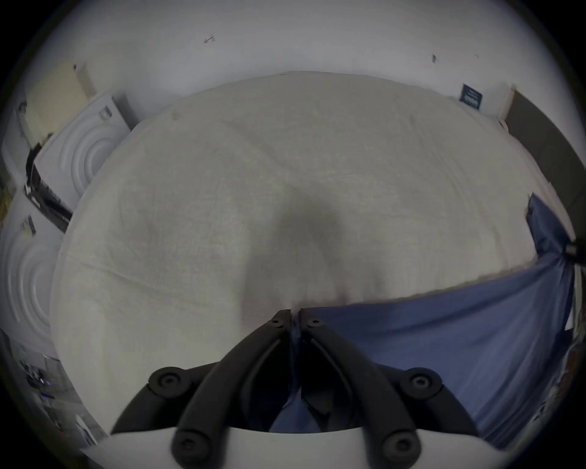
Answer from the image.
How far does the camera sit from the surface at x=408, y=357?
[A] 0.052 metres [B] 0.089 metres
B

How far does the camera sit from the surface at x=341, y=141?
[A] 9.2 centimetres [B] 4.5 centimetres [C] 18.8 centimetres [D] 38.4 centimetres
C

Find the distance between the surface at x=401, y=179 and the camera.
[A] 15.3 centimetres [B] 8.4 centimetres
A

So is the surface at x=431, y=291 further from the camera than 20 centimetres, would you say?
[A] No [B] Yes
A

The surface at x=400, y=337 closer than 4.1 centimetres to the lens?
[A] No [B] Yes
A

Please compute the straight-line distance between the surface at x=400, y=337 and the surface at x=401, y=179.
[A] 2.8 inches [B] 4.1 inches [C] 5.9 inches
C

